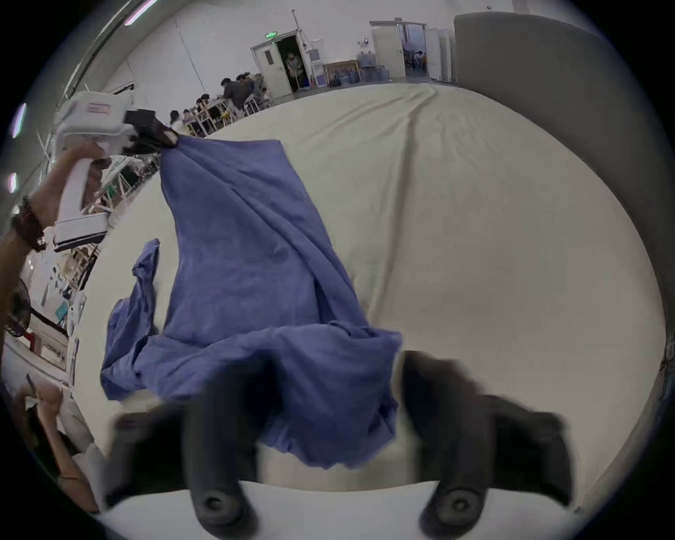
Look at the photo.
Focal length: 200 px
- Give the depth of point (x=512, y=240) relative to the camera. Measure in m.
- 0.150 m.
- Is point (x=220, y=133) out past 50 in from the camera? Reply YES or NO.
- NO.
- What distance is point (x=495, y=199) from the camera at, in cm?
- 18.1 cm.
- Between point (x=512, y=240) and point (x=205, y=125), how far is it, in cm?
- 617.0 cm.
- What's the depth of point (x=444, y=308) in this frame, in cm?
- 13.9 cm.
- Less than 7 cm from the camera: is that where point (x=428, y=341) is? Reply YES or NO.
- NO.
